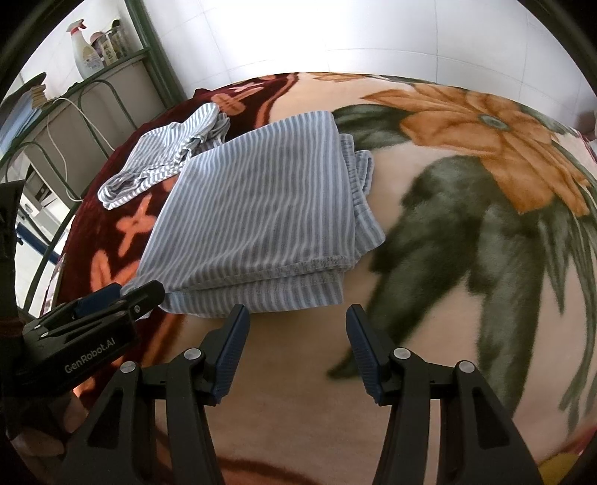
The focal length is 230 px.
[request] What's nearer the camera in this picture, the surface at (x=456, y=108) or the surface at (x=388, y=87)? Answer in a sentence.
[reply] The surface at (x=456, y=108) sits closer.
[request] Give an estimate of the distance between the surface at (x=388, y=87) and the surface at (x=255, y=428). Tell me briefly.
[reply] 588 millimetres
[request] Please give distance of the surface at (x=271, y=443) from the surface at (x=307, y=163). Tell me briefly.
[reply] Around 230 millimetres.
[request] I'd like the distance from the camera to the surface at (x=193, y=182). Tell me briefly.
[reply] 231 millimetres.
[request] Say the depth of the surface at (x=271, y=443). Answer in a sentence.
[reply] It's roughly 126 millimetres from the lens.
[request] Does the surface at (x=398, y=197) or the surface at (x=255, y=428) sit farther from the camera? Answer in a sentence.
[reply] The more distant is the surface at (x=398, y=197).
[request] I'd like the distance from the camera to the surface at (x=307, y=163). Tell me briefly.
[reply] Maybe 191 millimetres.
